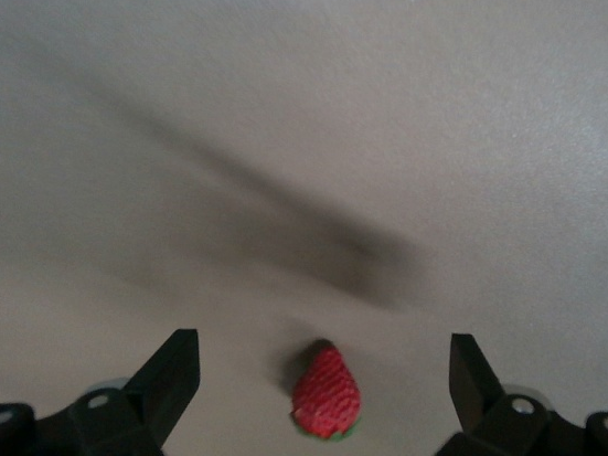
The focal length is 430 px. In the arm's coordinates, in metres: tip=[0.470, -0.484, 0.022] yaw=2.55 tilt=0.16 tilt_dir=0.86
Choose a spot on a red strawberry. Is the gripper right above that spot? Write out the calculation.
Red strawberry: at (324, 395)
Where the gripper would land: (330, 319)
Offset right in the picture ≈ -0.001 m
Offset up in the picture ≈ -0.025 m
Picture right, in the arm's axes = (cos(yaw), sin(yaw)) = (cos(2.55), sin(2.55)) = (-0.830, 0.558)
Picture up, in the arm's axes = (-sin(yaw), cos(yaw)) = (-0.558, -0.830)
Move = offset right * picture right + offset up * picture up = -0.001 * (-0.830, 0.558) + (-0.025) * (-0.558, -0.830) = (0.015, 0.020) m
Target = tip + move = (0.470, -0.484) + (0.015, 0.020) = (0.485, -0.464) m
Distance to move = sqrt(0.015^2 + 0.020^2) = 0.025 m
Lined up (within 0.02 m)? 0.025 >= 0.02, so no
